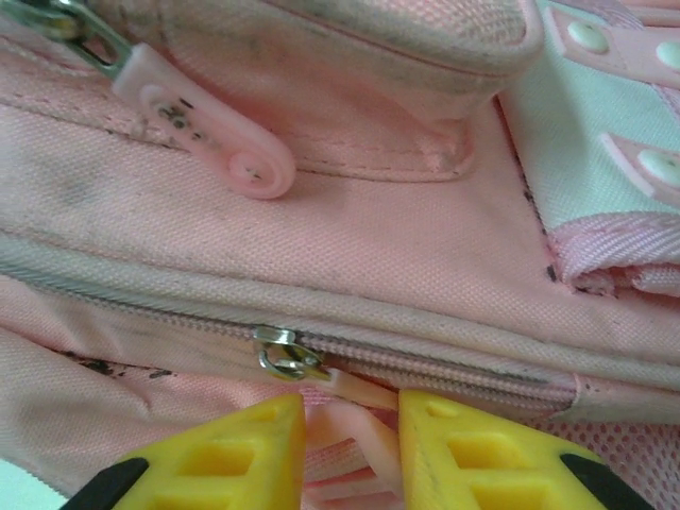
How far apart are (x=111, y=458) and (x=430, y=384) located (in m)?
0.079

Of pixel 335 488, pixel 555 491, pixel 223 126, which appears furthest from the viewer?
pixel 335 488

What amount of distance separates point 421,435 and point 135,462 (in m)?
0.045

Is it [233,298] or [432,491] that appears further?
[233,298]

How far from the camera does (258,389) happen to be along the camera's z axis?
3.99 inches

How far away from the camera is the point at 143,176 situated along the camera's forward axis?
0.086m

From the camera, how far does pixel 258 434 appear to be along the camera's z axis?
0.071 metres

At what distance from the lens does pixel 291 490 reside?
7.4 cm

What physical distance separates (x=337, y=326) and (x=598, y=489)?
0.048 meters

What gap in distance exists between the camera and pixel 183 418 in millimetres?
102

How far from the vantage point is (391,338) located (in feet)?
0.277

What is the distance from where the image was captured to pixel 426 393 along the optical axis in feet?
0.284

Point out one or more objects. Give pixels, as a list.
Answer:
- metal slider [278,358]

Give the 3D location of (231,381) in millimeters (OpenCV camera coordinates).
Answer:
(-26, 30, 102)

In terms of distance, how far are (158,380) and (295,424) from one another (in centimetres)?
4.3

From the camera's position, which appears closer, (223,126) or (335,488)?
(223,126)

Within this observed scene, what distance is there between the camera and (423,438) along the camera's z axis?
0.226ft

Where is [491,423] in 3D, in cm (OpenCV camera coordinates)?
(2.6, 2.8, 7.2)
